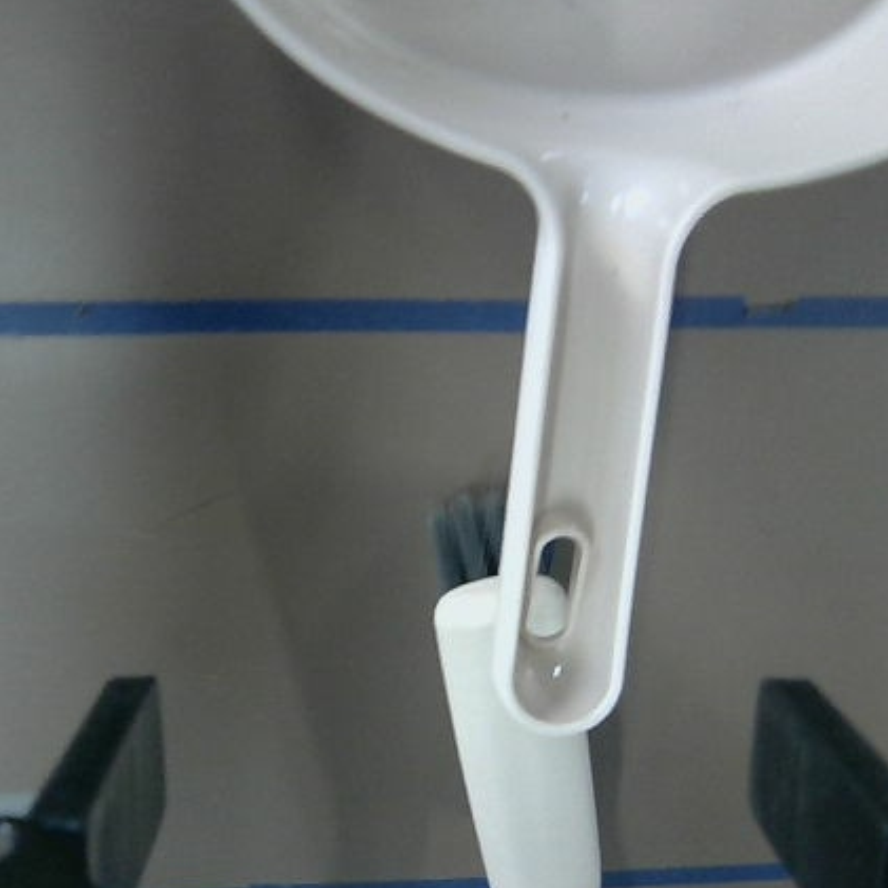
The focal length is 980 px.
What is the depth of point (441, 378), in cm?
28.5
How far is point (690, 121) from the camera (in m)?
0.26
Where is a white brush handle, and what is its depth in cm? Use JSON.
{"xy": [530, 787], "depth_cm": 27.4}
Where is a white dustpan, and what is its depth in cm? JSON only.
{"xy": [638, 102], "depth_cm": 25.8}
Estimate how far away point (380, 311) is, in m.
0.28
